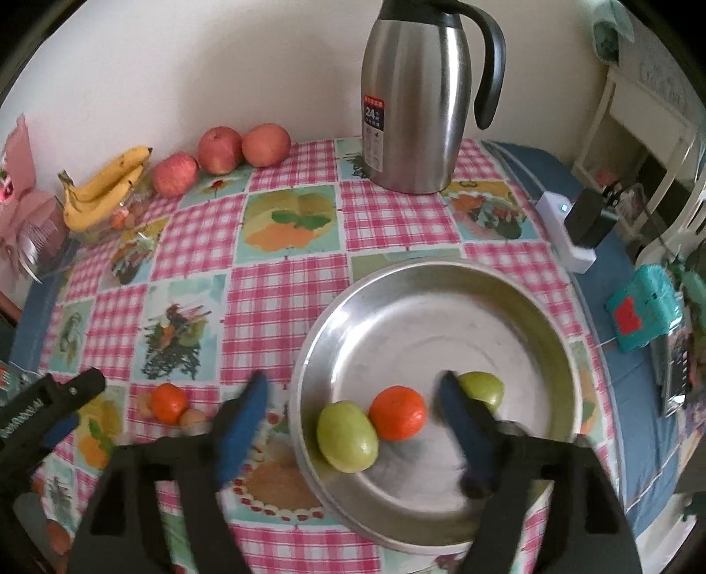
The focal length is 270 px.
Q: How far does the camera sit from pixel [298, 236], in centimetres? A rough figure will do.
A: approx. 28 centimetres
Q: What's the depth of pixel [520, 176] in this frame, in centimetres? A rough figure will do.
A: approx. 33 centimetres
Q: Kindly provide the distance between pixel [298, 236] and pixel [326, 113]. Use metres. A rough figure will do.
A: approx. 0.24 metres
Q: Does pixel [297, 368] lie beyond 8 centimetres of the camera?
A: yep
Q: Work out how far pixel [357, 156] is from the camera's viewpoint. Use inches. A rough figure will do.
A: approx. 14 inches
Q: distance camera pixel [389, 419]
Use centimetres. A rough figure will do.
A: approx. 17 centimetres
